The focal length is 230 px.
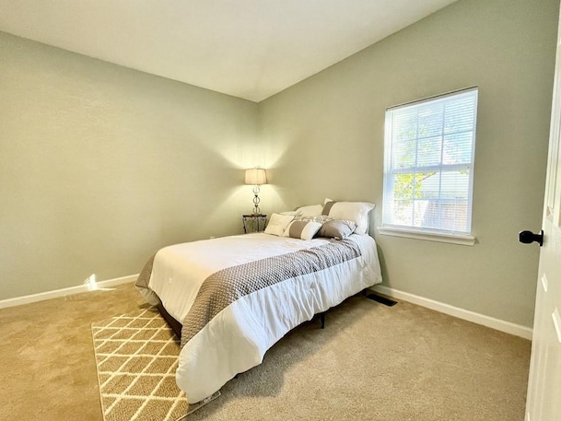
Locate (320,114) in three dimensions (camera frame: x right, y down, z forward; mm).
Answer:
(560, -1339, 3240)

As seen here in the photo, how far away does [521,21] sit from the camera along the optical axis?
173 cm

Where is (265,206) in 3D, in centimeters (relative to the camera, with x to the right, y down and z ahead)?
(-27, -7, 438)

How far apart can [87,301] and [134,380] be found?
167 cm

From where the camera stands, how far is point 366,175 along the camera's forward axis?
109 inches

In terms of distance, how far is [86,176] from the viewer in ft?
9.38

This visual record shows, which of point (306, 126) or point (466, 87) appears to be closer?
point (466, 87)

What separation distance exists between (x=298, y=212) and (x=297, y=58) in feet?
6.42

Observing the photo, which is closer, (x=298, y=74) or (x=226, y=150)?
(x=298, y=74)

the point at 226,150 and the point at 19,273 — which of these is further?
the point at 226,150

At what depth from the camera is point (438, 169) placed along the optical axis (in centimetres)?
223

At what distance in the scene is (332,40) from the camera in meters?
2.54

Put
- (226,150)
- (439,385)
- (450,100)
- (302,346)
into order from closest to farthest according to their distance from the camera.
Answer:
(439,385) → (302,346) → (450,100) → (226,150)

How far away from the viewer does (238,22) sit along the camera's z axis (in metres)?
2.28

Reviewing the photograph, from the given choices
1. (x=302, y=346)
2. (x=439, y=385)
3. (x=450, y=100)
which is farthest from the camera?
(x=450, y=100)

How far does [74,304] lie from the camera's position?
2.55m

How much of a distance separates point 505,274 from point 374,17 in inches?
102

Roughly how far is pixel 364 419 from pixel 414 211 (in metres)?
1.90

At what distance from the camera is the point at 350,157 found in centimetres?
292

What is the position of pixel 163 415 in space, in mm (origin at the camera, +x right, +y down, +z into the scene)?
(-622, 1092, 1253)

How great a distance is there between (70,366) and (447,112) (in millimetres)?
3654

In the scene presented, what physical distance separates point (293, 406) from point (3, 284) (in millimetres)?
3222

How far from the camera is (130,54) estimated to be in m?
2.79
